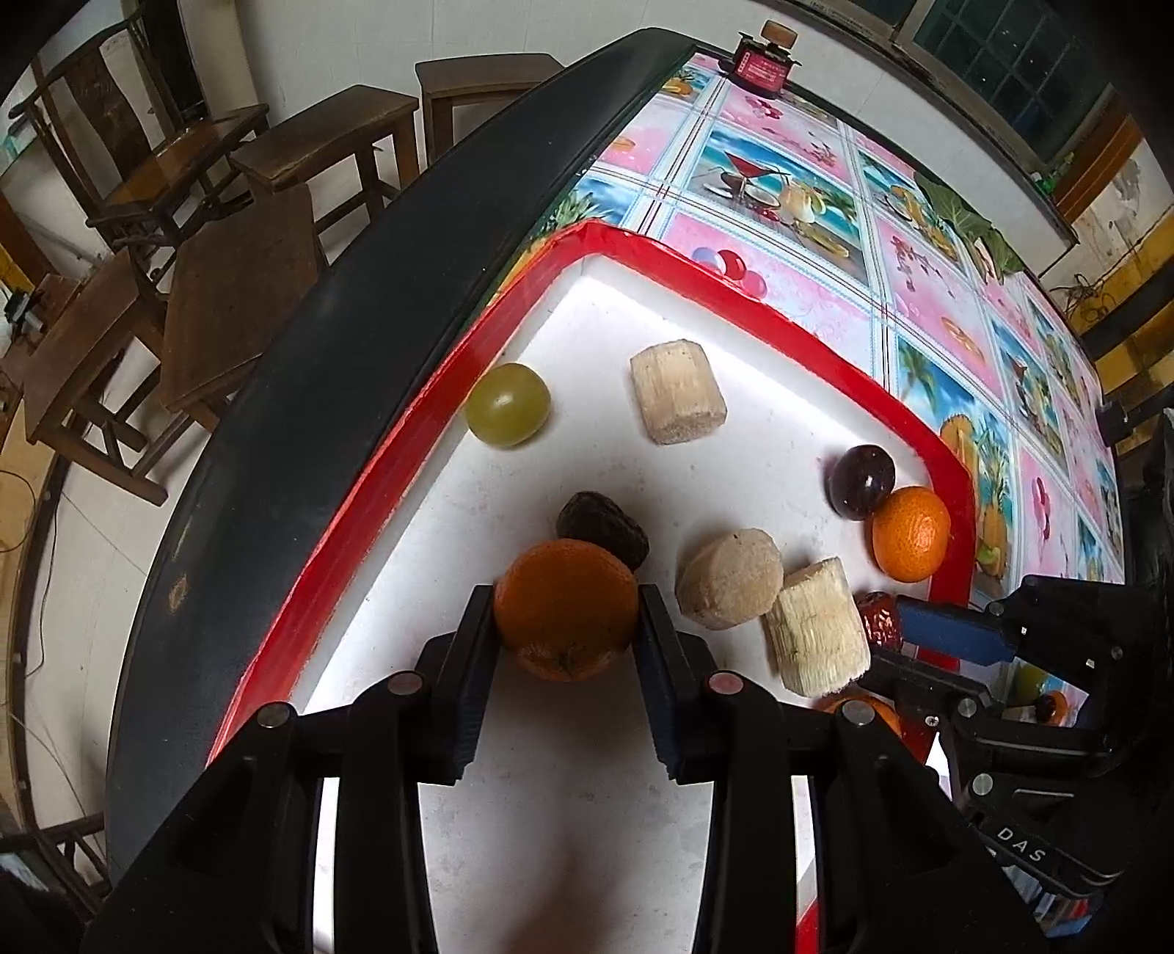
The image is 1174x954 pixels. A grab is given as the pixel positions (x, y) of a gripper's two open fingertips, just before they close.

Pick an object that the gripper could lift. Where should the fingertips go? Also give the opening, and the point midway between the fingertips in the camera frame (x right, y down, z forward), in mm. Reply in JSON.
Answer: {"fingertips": [[633, 329], [694, 496]], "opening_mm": 66, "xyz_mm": [33, -26, 150]}

